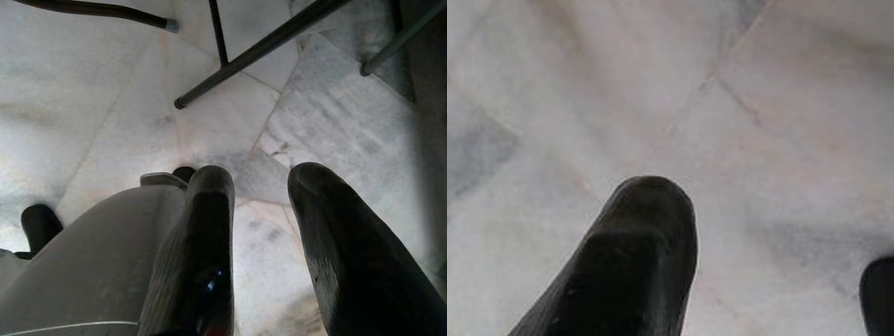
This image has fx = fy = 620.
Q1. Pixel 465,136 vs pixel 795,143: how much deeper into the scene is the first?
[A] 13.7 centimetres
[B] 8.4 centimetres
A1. A

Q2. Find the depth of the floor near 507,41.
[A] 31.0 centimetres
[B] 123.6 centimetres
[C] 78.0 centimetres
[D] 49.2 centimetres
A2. C

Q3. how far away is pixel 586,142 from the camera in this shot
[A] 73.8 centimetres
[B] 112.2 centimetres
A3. A

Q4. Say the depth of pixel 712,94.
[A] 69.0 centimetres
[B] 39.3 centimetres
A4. A

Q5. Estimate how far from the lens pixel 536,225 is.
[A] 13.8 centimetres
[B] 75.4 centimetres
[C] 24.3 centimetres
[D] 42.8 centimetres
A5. B

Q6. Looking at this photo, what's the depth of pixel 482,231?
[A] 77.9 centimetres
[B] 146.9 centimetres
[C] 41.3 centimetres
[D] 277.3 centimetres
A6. A

